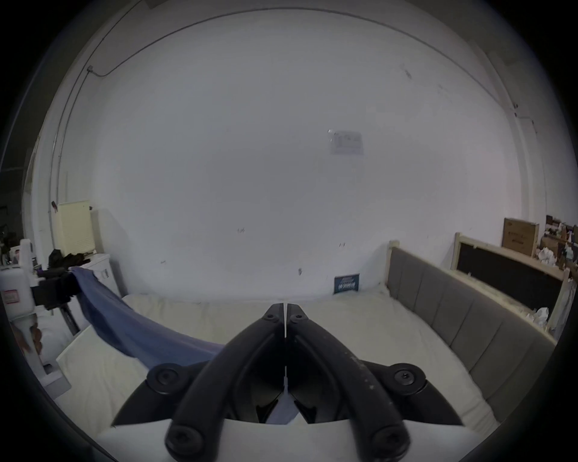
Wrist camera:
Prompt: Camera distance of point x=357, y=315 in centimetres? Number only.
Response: 78.0

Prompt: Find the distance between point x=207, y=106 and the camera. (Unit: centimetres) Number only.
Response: 84.9

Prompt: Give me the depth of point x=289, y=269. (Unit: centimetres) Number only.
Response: 105.7

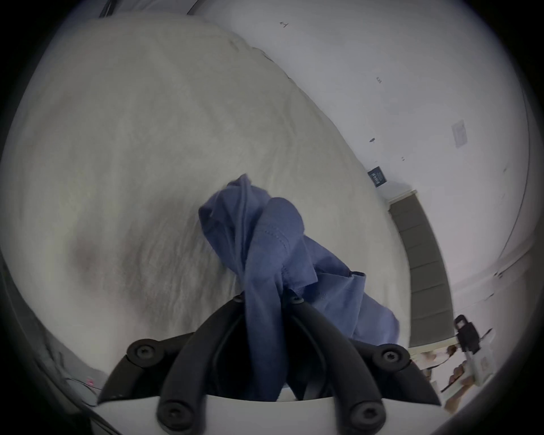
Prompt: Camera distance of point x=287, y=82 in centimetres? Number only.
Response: 57.3

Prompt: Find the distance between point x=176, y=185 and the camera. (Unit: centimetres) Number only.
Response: 11.4

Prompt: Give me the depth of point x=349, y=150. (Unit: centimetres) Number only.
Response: 85.7

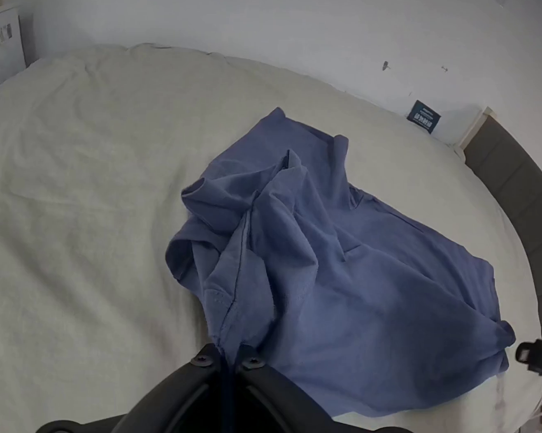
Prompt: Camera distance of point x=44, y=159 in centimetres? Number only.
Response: 21.6

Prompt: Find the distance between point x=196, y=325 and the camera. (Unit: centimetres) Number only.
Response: 17.2

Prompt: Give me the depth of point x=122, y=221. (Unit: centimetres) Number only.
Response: 20.5

